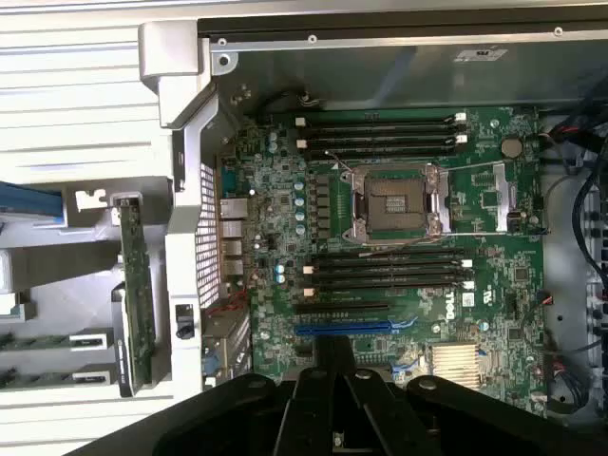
Prompt: Where in the image do you see the green motherboard, and how far from the camera (in inches)?
Response: 494,285, 14 inches

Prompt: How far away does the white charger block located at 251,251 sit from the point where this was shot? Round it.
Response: Not visible.

Prompt: If I'm looking through this camera, how far away is the surface at 58,378? Round it.
Response: Approximately 15 inches.

Prompt: Tell me how far into the scene the surface at 539,312 sits, measured from the camera. Round it.
Response: Approximately 14 inches.

